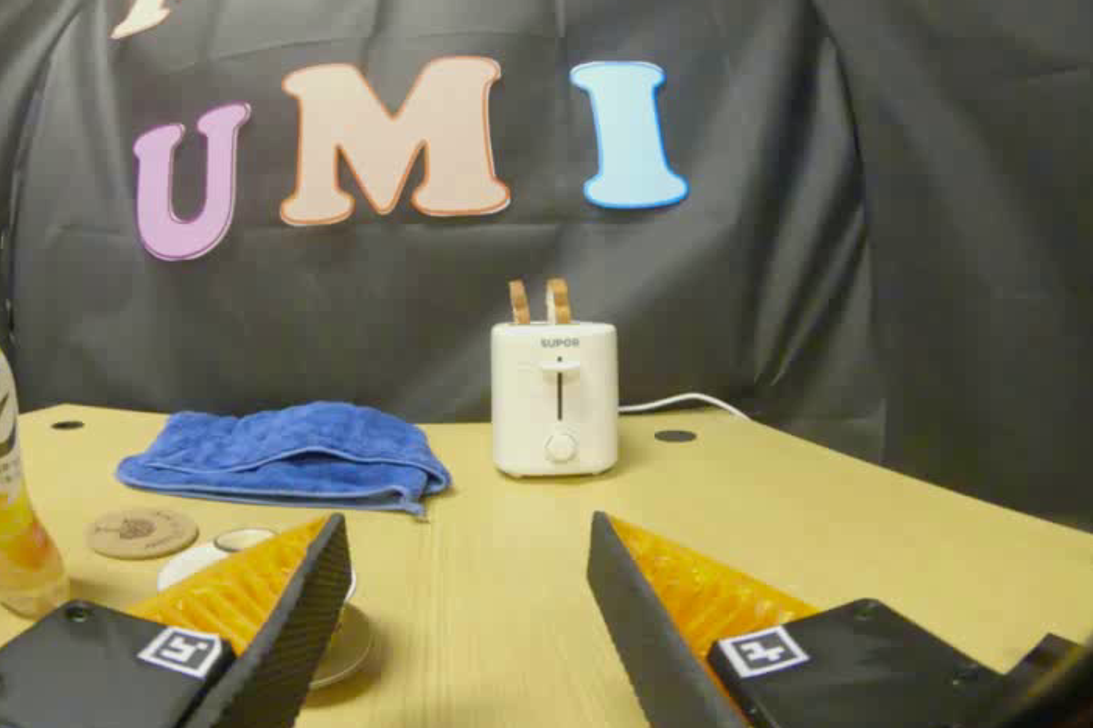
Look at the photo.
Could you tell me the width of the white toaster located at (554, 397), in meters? 0.125 m, roughly.
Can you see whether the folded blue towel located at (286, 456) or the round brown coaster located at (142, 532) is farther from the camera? Looks like the folded blue towel.
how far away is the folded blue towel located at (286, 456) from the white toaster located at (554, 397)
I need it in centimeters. It comes to 27.0 cm.
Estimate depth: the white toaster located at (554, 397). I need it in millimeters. Its depth is about 472 mm.
